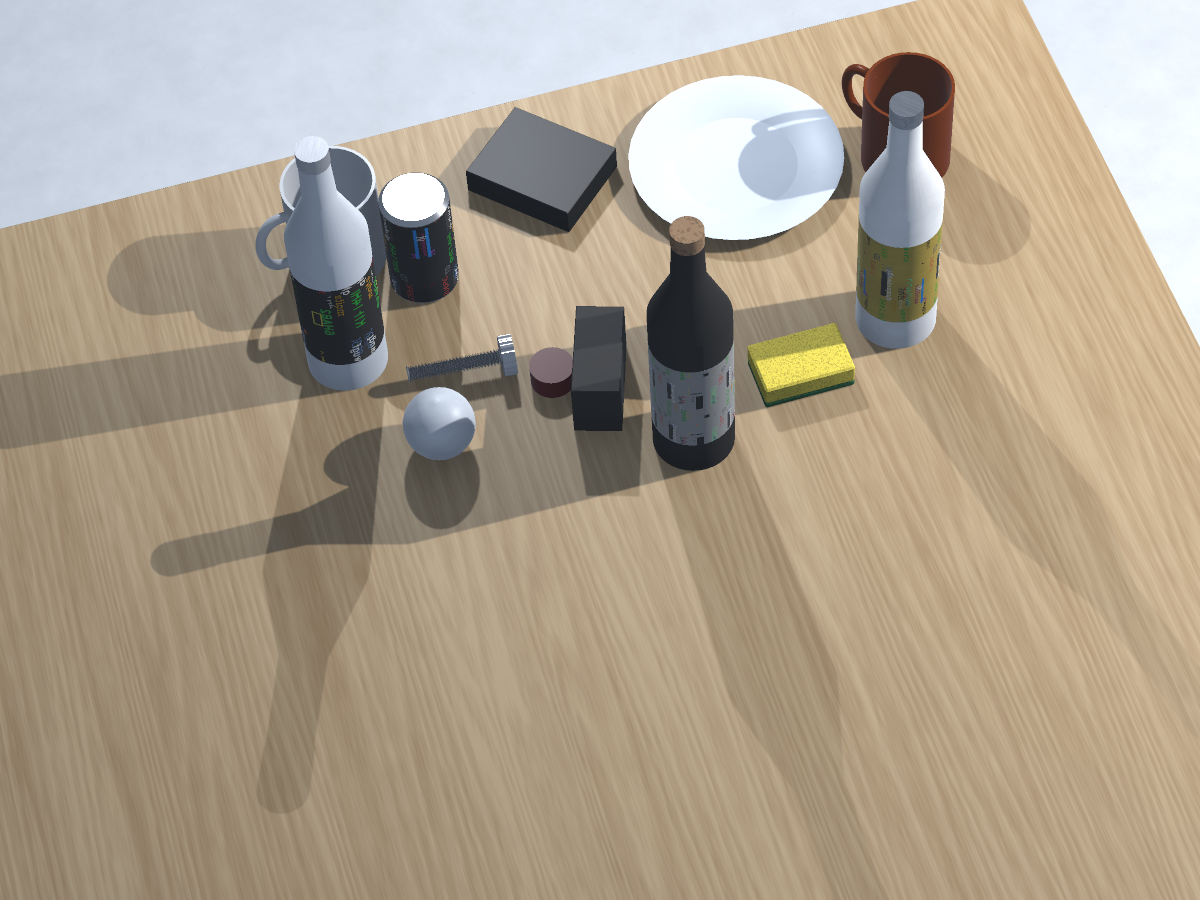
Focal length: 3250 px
Query: From the camera's point of view, is the sponge at (801, 365) more than 1m away?
(A) No
(B) Yes
Result: B
Query: Compute the depth of the bottle at (333, 277) in camera coordinates.
(A) 2.90m
(B) 6.93m
(C) 10.71m
(D) 4.48m
Result: A
Query: What's the depth to point (1188, 686)?
(A) 2.81m
(B) 4.64m
(C) 1.71m
(D) 1.04m
Result: A
Query: Checking: how far is the box at (541, 169) from my camera right now?
(A) 1.47m
(B) 3.15m
Result: B
Query: What's the camera's distance to the ball at (439, 423)?
(A) 2.94m
(B) 1.88m
Result: A
Query: Next, the distance between point (21, 531) and the sponge at (801, 365).
(A) 0.41m
(B) 0.73m
(C) 0.22m
Result: B
Query: checking depth order, point (1112, 289) or point (518, 89) nearer the camera?
(A) point (1112, 289)
(B) point (518, 89)
Result: A
Query: How far back from the lens is point (1098, 476)?
(A) 2.95m
(B) 1.95m
Result: A
